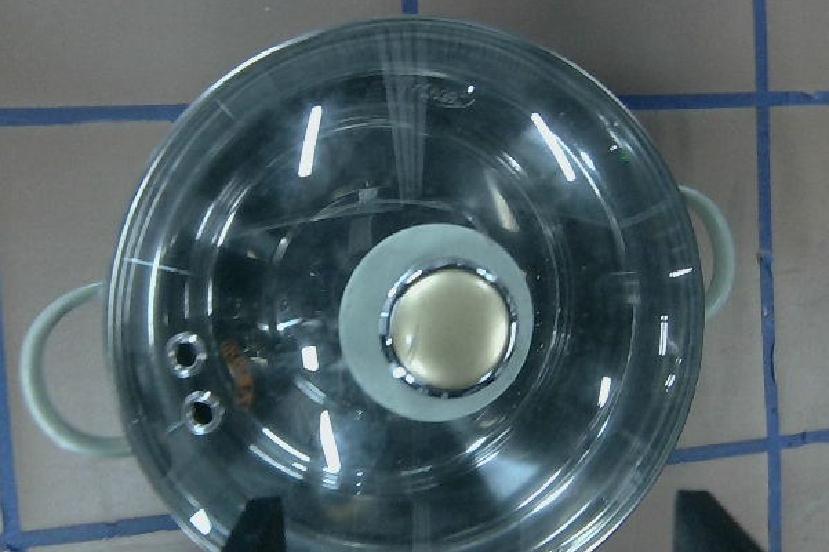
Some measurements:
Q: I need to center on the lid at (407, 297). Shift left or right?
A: Left.
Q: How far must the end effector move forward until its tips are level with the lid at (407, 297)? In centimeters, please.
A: ~4.3 centimetres.
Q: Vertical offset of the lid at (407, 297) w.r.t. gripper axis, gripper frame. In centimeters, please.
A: 4.8 centimetres up.
